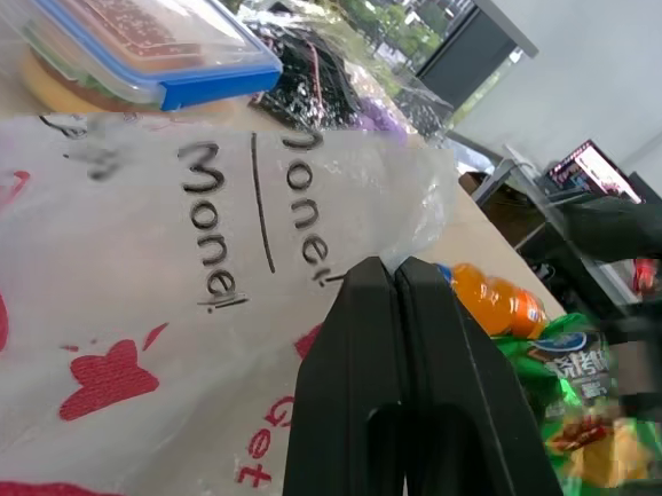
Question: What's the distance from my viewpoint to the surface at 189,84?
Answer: 27.9 centimeters

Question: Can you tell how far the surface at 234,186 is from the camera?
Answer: 11.4 centimeters

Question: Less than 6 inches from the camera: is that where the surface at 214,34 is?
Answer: no

